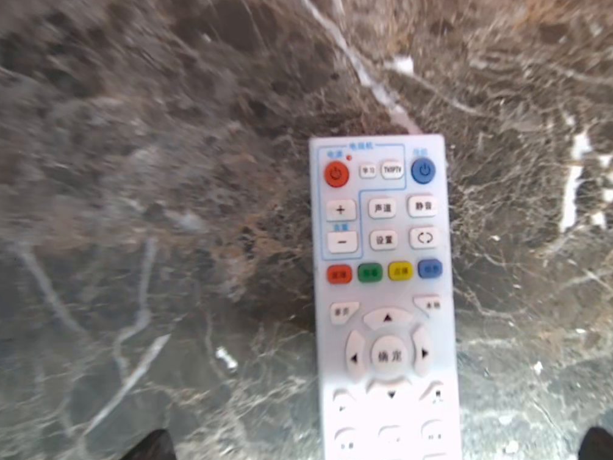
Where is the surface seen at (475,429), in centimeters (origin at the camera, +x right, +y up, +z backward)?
(6.8, -7.5, -15.8)

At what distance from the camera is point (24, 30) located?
0.168 m

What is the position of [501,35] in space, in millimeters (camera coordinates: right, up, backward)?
(79, 74, -154)

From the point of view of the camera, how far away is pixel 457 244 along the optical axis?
0.158 metres

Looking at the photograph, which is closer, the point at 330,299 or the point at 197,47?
the point at 330,299

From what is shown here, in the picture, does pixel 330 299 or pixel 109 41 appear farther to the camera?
pixel 109 41

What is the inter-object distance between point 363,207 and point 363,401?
6.2 cm

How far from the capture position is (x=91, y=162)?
0.168m

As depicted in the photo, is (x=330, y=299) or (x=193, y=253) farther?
(x=193, y=253)

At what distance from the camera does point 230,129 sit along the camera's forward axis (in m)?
0.164

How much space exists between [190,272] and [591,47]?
0.597ft

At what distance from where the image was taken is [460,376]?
0.520 feet

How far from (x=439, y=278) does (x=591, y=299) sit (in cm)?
7.1

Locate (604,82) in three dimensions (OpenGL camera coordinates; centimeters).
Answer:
(12.4, 5.7, -15.1)

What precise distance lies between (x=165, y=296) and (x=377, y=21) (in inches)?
5.07

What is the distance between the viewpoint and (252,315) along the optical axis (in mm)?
165

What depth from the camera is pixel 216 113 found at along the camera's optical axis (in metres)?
0.164

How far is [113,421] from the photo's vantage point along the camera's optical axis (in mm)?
168

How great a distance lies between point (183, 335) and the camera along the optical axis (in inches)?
6.55

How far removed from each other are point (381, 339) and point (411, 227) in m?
0.038

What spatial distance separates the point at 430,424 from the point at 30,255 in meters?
0.155
